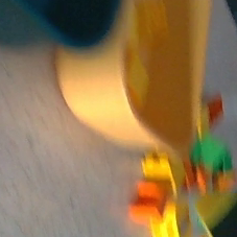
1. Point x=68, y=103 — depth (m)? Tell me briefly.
Along the camera's viewing axis, point x=68, y=103 is 0.325 metres out.
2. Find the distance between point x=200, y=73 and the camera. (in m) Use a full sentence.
The distance from the camera to point x=200, y=73 comes out to 0.422 metres.
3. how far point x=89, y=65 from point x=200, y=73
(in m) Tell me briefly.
The distance from point x=89, y=65 to point x=200, y=73 is 0.170 metres.
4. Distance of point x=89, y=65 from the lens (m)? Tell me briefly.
The distance between the lens and point x=89, y=65 is 0.284 metres.
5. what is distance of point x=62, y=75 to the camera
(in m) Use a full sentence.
From where the picture was taken, point x=62, y=75 is about 0.310 metres away.
